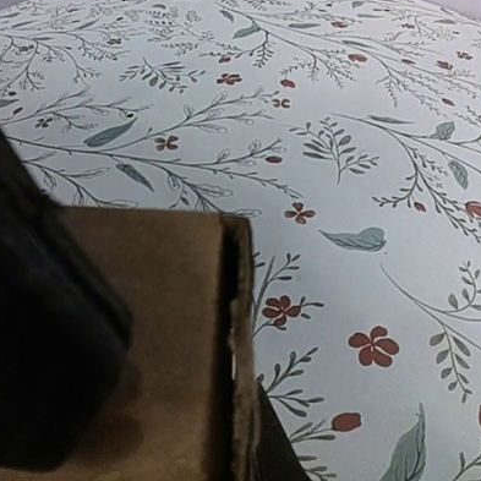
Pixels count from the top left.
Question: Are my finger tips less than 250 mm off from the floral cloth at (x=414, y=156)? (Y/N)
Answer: Y

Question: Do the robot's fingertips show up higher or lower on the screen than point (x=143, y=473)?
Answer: higher

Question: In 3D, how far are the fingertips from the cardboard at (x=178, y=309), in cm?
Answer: 5.9 cm

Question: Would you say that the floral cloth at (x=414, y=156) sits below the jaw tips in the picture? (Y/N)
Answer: N

